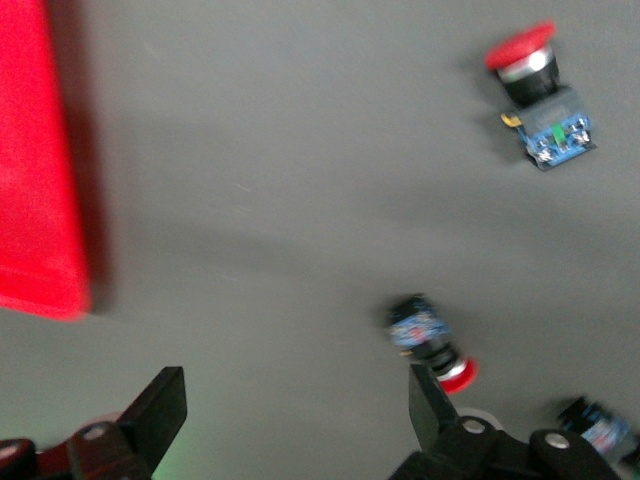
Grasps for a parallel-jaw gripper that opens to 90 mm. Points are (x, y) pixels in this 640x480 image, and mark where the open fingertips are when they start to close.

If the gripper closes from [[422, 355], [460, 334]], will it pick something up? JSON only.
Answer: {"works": true}

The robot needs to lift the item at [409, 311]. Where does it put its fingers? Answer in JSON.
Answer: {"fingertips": [[395, 355], [471, 329]]}

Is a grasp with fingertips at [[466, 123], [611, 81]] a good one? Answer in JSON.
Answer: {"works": true}

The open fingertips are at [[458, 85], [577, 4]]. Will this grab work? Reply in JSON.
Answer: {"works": true}

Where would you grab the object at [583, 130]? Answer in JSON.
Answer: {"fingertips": [[485, 127], [584, 76]]}

